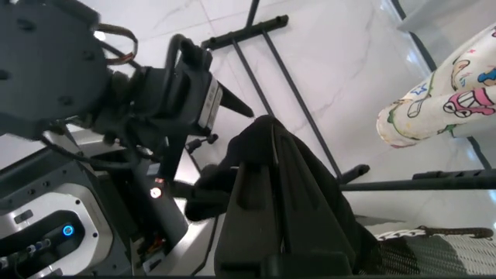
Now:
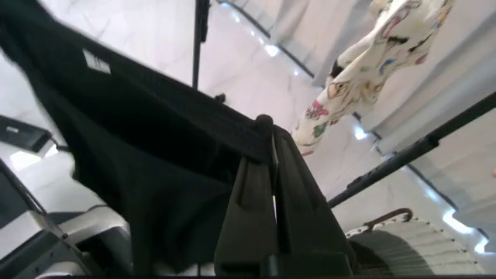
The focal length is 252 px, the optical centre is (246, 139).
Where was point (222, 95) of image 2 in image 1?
[285, 17]
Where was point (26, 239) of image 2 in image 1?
[37, 150]
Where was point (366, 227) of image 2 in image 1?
[423, 232]
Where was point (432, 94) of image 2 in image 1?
out of view
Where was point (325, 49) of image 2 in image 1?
out of view
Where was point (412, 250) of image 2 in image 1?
[458, 261]
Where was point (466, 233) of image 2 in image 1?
out of view
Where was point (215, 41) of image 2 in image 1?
out of view
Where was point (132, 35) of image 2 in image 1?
out of view
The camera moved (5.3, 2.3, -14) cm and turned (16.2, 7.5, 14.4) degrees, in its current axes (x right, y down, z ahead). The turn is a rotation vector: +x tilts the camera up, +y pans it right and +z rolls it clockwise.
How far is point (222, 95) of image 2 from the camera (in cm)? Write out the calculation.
Same point in image 1: (285, 17)
Lens distortion: small
With the camera's turn undone = (285, 17) rotated by (-16.2, -7.5, -14.4) degrees = (230, 95)
Parallax in x = 230 − 222 = 8 px, too small to triangulate
Depth by eye ≈ 133.7 cm
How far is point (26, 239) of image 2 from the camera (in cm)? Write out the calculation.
Same point in image 1: (37, 150)
Lens distortion: small
With the camera's turn undone = (37, 150) rotated by (-16.2, -7.5, -14.4) degrees = (-28, 302)
Parallax in y = 302 − 239 = 63 px
Pixels from centre = 302 − 139 = 163 px
Depth = (focal length × move down − pixels from centre × move ahead) ÷ parallax = (252 × 2.3 − 163 × (-14)) ÷ 63 = (579.6 − (-2282)) ÷ 63 = 2861.6 ÷ 63 = 45.4 cm
